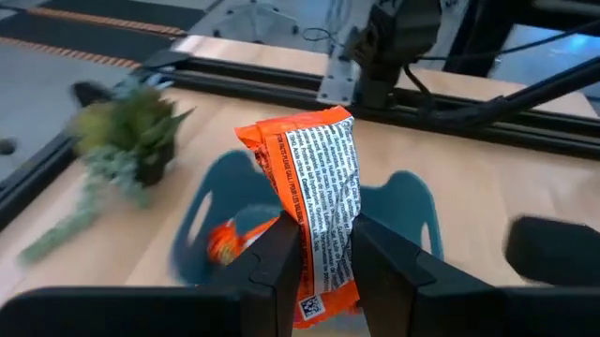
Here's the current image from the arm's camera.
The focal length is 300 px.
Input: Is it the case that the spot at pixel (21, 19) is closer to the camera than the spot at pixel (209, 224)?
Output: no
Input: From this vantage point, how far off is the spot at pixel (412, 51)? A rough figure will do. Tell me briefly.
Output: Looks like 37 cm.
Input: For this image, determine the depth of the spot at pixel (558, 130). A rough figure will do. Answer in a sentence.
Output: I'd estimate 44 cm.
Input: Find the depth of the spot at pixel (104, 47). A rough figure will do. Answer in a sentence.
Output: That's 211 cm.
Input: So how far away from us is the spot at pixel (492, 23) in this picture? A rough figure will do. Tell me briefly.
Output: 73 cm from the camera.
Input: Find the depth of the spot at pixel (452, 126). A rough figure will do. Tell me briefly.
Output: Maybe 43 cm.
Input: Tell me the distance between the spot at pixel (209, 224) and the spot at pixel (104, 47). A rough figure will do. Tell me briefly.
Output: Approximately 242 cm.
